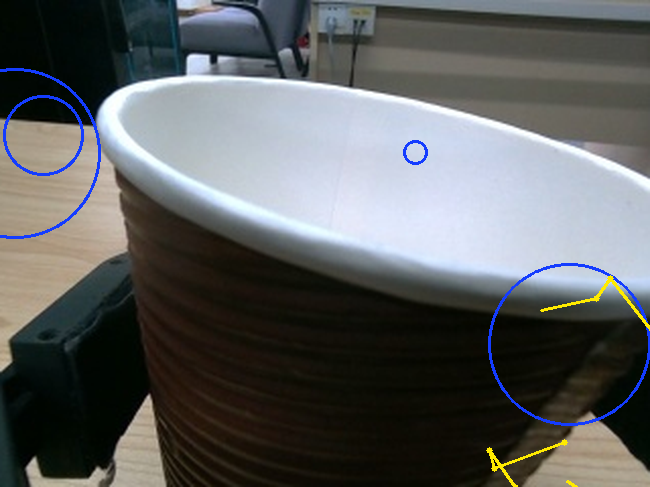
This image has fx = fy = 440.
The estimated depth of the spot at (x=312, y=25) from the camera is 1.377 m.
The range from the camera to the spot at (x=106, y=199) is 0.286 m.
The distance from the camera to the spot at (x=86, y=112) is 1.372 m.
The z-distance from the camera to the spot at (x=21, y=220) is 0.258 m.
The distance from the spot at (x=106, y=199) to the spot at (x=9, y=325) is 0.119 m.
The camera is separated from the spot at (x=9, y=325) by 0.186 m.
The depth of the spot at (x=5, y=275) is 0.216 m.
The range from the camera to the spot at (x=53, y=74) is 1.285 m.
